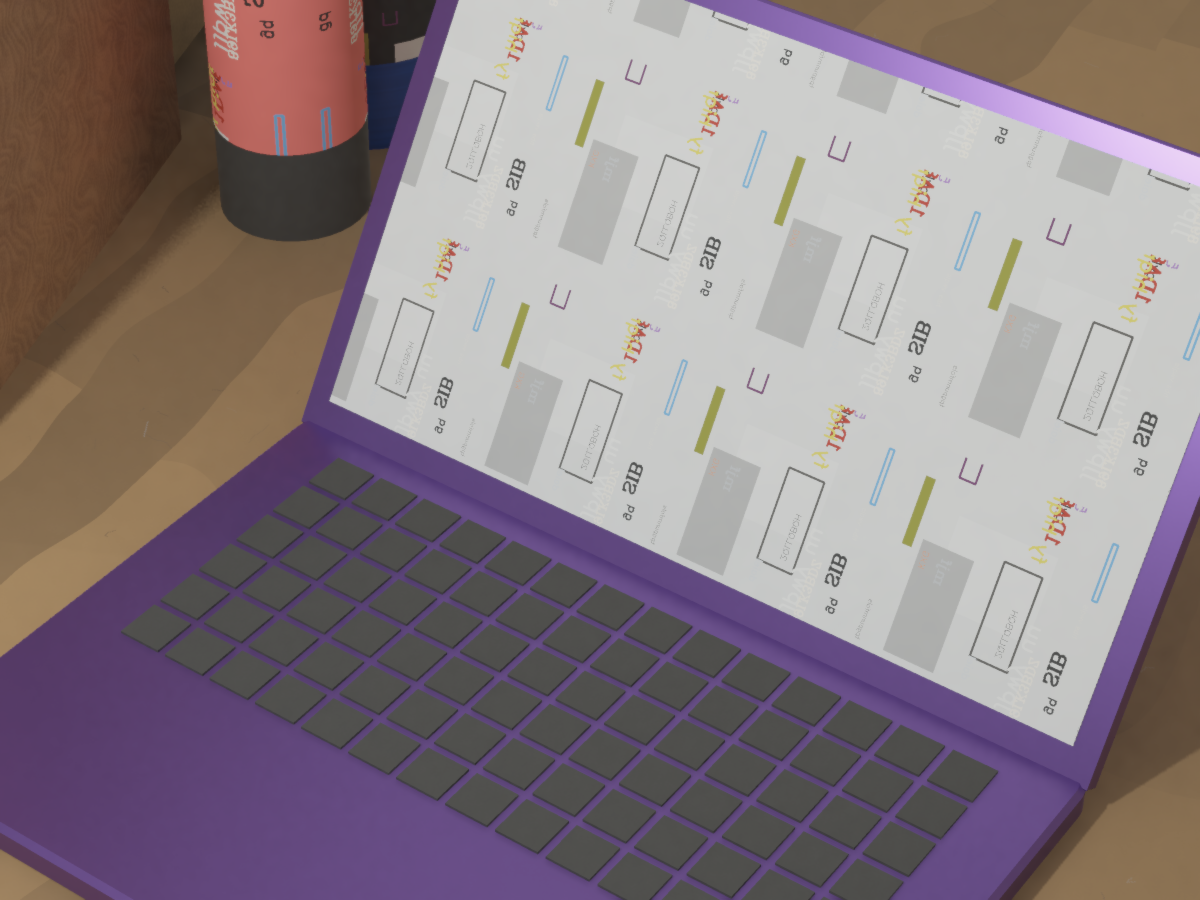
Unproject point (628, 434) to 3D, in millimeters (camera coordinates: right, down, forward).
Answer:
(9, -5, 988)

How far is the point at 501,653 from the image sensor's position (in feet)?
3.134

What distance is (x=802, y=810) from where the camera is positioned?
0.901 meters

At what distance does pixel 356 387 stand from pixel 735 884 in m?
0.255

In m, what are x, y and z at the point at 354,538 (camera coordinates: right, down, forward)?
(-0.083, 0.030, 0.999)

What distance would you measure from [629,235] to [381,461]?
0.123 m

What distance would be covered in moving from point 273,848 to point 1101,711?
0.256 m

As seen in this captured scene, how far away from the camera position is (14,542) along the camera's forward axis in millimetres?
1016

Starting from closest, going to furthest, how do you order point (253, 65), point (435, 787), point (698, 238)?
point (435, 787), point (698, 238), point (253, 65)

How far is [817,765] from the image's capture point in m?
0.916

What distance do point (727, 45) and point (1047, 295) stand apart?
0.139 meters

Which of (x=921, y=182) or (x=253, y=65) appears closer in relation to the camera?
(x=921, y=182)

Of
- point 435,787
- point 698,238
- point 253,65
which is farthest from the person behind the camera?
point 253,65

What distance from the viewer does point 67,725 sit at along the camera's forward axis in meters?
0.929

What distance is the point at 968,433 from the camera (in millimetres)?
929

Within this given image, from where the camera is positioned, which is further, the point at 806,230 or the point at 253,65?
the point at 253,65

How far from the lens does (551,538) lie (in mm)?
1002

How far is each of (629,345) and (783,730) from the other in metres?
0.144

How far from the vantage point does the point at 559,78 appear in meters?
1.000

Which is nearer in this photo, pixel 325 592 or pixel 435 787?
pixel 435 787

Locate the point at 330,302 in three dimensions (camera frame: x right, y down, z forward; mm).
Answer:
(-103, -56, 1127)

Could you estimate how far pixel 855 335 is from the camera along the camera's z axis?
94.8 cm

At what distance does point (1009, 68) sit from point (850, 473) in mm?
370
